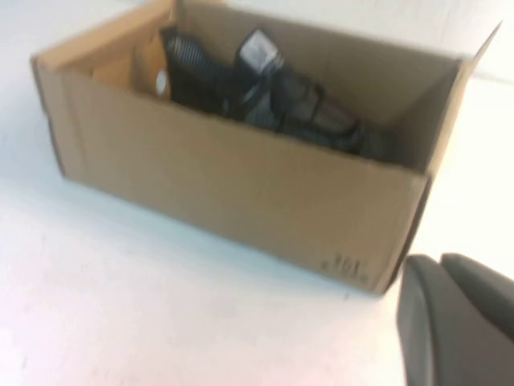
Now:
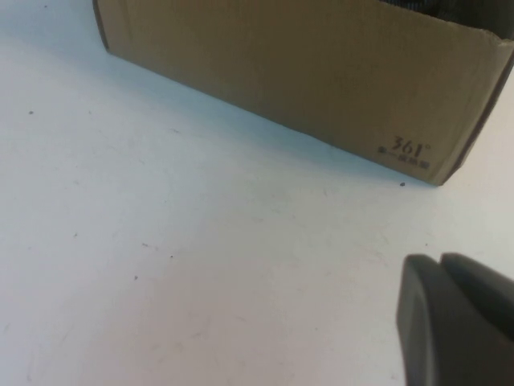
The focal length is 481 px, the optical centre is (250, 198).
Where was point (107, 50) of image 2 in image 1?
[63, 176]
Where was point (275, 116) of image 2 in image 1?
[226, 233]
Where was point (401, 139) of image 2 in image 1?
[341, 256]
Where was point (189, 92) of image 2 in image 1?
[143, 213]
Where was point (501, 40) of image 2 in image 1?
[414, 175]
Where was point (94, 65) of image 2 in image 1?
[50, 191]
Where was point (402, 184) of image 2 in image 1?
[347, 295]
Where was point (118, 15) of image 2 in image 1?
[75, 146]
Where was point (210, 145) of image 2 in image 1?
[163, 265]
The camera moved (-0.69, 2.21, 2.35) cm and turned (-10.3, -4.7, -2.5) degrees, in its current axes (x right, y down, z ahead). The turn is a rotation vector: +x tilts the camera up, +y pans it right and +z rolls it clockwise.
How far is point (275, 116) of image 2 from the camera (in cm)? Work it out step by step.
Match in image 1: (226, 233)
Lens distortion: small
Corrected for the turn = (226, 233) rotated by (10.3, 4.7, 2.5) degrees = (266, 146)
Shift in y = 146 − 116 = 30 px
Pixels from centre = 146 − 198 = -52 px
Depth = (focal length × move down − pixels from centre × move ahead) ÷ shift = (481 × 2.21 − (-52) × 2.35) ÷ 30 = (1063.01 − (-122.2)) ÷ 30 = 1185.21 ÷ 30 = 39.5 cm
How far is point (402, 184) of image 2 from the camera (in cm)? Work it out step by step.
Match in image 1: (347, 295)
Lens distortion: small
Corrected for the turn = (347, 295) rotated by (10.3, 4.7, 2.5) degrees = (384, 213)
Shift in y = 213 − 184 = 29 px
Pixels from centre = 213 − 198 = 15 px
Depth = (focal length × move down − pixels from centre × move ahead) ÷ shift = (481 × 2.21 − 15 × 2.35) ÷ 29 = (1063.01 − 35.25) ÷ 29 = 1027.76 ÷ 29 = 35.4 cm
